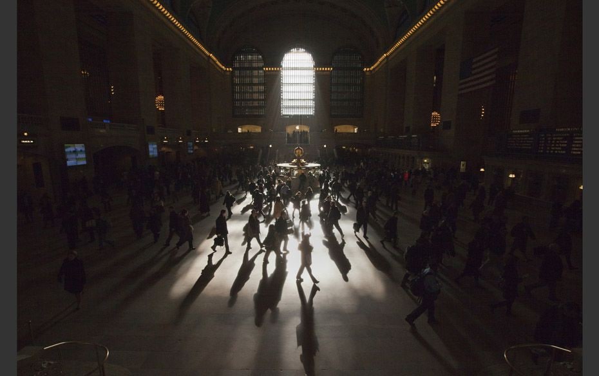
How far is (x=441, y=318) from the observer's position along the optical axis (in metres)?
5.04

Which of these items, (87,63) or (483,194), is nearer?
(483,194)

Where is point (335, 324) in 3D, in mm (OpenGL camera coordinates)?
(628, -2362, -4883)

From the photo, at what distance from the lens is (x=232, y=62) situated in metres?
45.7

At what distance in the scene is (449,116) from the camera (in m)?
21.5

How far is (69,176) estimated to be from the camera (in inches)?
561

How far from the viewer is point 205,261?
7477 mm

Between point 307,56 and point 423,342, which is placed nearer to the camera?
point 423,342

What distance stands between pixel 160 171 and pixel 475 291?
20.3 m

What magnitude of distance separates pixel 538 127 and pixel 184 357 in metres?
17.3

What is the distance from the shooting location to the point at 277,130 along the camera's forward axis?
157 ft

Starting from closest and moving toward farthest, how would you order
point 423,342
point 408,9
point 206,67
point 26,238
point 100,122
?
point 423,342 < point 26,238 < point 100,122 < point 408,9 < point 206,67

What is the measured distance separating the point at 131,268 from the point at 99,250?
2.00 m

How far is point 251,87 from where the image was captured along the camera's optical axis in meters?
47.2

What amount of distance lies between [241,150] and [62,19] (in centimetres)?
2244

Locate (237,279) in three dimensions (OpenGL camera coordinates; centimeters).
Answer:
(-141, -210, -648)

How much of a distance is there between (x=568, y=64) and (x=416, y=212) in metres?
10.4

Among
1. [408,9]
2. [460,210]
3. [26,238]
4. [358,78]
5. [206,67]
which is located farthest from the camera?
[358,78]

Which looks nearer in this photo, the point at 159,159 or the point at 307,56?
the point at 159,159

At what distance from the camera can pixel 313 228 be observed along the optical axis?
10.2 m

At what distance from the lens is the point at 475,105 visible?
67.4 ft

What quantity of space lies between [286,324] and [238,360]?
1059mm

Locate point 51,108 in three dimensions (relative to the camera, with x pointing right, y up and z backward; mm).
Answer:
(-12087, 3872, -13773)
